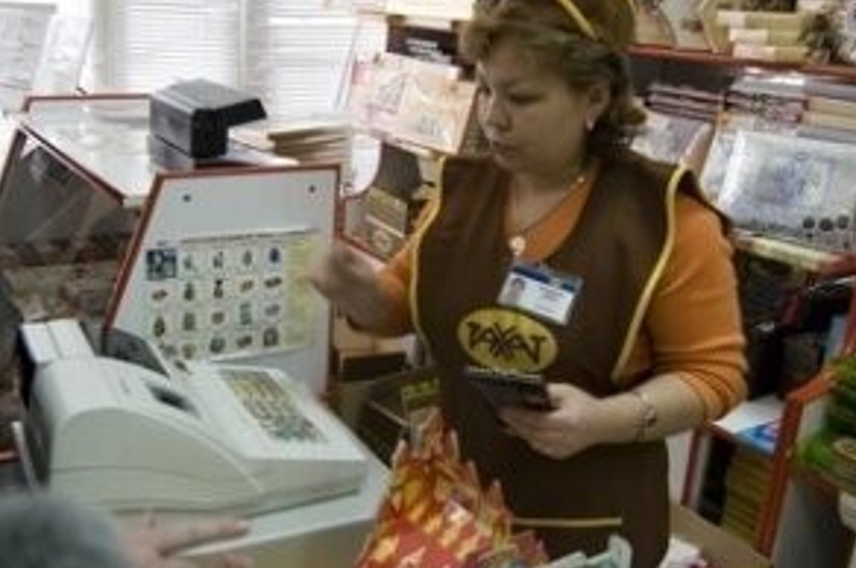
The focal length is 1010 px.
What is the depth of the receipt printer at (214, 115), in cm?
192.6
